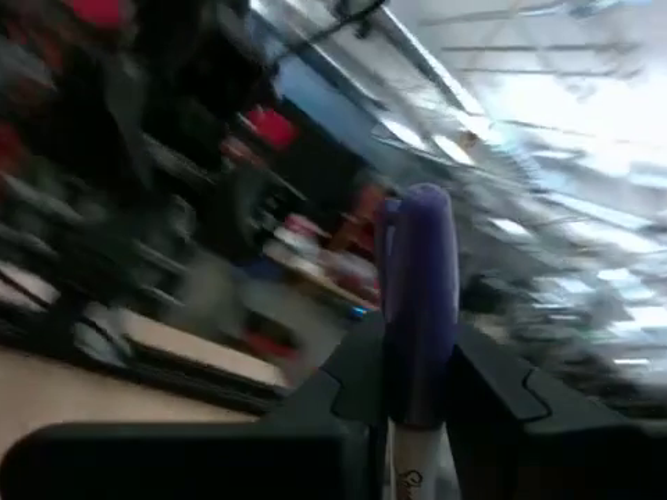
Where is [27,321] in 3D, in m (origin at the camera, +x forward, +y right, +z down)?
(0.527, -0.345, 0.081)

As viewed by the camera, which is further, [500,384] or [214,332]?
[214,332]

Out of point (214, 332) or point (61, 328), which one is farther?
point (214, 332)

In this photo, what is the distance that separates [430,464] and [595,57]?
408.3 cm

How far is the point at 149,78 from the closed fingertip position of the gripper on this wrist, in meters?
0.226

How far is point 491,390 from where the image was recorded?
0.214ft

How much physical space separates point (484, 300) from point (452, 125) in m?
2.008

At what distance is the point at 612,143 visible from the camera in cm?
382.3

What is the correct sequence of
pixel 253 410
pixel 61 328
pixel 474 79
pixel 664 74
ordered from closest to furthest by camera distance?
pixel 61 328
pixel 253 410
pixel 664 74
pixel 474 79

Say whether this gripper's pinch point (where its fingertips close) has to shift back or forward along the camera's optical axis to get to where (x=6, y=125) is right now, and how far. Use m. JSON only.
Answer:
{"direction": "forward", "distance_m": 0.113}

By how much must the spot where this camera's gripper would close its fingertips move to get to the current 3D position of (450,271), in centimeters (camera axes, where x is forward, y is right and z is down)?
(-2.9, 0.3, -1.5)

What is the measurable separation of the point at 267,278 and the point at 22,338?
4.320m

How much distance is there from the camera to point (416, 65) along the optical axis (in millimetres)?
4400

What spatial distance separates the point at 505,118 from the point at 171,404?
467.7 cm

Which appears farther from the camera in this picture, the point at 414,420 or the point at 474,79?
the point at 474,79

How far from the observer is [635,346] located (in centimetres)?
437.2

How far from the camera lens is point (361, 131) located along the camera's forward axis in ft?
17.120

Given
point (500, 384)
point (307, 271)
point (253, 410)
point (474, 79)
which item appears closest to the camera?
point (500, 384)

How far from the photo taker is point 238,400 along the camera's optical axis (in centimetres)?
65.4

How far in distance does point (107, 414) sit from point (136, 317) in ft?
0.750

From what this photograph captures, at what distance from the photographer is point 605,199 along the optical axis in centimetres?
434.0

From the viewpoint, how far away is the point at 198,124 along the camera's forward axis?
0.271 m

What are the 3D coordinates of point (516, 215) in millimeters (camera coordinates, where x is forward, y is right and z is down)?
(5039, 2110, -393)

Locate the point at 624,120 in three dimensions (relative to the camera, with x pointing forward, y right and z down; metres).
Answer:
(3.576, 2.439, -1.091)

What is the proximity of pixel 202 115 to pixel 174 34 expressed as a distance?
6.4 cm

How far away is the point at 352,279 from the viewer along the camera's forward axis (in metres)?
2.707

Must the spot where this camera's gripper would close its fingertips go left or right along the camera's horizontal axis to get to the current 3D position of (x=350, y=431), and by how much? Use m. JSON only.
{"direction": "left", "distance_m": 0.017}
